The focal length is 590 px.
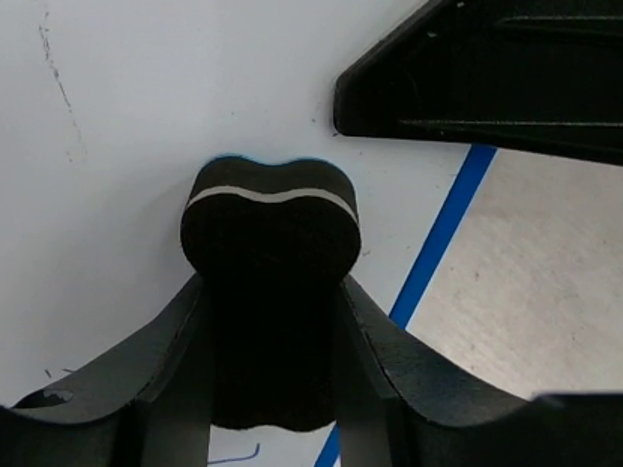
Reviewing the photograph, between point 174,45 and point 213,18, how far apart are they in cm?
1.1

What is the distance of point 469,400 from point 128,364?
49 millimetres

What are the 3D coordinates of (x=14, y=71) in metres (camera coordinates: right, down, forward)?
(-0.068, -0.037, 0.129)

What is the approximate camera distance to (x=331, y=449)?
0.630ft

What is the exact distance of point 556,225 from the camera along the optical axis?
10.68 inches

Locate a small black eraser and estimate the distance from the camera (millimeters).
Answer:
[270,224], 125 millimeters

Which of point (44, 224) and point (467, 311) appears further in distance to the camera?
point (467, 311)

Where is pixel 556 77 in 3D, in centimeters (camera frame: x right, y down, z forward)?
(4.7, -3.0, 11.5)

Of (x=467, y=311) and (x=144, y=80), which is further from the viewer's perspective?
(x=467, y=311)

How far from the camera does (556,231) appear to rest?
27.1 centimetres

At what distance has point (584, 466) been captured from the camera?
36mm

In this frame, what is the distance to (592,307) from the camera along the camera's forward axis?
27.0 centimetres

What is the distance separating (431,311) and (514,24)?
0.164m

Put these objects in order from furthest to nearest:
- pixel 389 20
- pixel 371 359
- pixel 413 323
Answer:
pixel 413 323 → pixel 389 20 → pixel 371 359

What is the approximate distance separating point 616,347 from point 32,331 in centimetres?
24.1

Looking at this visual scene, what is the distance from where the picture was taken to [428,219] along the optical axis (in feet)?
0.478

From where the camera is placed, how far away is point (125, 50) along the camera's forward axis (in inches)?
5.00

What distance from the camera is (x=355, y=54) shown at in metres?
0.126
